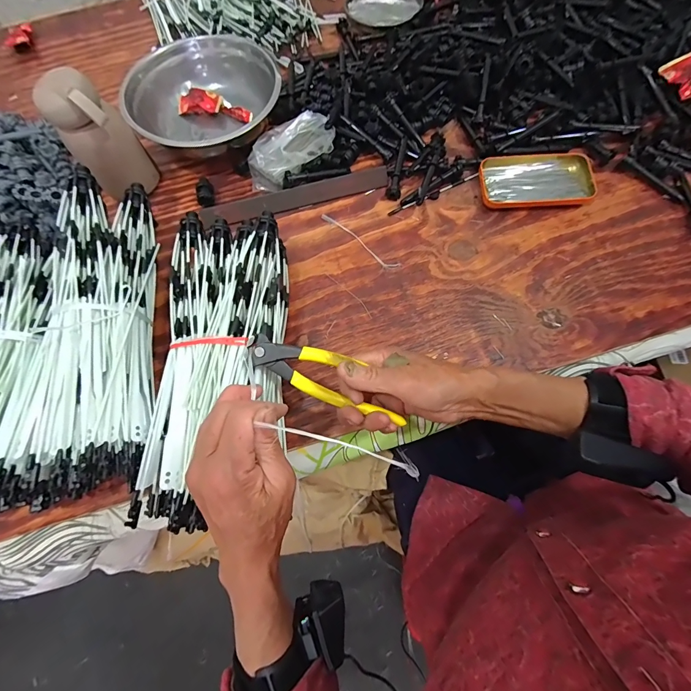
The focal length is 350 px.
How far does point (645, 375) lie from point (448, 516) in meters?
0.334

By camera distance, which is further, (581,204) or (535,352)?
(581,204)

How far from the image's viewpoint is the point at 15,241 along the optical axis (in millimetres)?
406

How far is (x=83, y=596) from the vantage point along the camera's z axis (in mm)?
1054

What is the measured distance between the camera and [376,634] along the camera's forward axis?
0.989 meters

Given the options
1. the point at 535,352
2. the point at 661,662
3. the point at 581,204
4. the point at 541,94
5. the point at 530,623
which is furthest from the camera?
the point at 541,94

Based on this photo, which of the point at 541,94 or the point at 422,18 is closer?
the point at 541,94

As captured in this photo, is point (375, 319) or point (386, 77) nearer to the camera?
point (375, 319)

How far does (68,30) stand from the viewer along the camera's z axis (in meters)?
0.691

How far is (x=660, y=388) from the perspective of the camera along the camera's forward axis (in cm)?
30.5

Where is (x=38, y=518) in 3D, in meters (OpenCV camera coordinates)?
(-0.337, 0.190, 0.385)

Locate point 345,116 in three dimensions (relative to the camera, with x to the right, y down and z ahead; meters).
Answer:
(0.000, -0.339, 0.519)

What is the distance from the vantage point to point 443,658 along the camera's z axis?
9.76 inches

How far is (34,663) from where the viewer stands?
1.014 meters

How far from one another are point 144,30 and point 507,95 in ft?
2.262

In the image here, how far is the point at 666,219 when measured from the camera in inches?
18.66

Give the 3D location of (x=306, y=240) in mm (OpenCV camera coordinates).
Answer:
(-53, -144, 481)

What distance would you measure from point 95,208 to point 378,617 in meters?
1.172

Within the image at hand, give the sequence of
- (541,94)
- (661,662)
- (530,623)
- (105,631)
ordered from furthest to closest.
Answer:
(105,631) > (541,94) > (530,623) > (661,662)

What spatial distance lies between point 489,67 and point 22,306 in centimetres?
68.8

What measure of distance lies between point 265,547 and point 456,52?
70.7 centimetres

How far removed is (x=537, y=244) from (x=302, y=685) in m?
0.529

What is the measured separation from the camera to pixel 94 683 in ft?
3.314
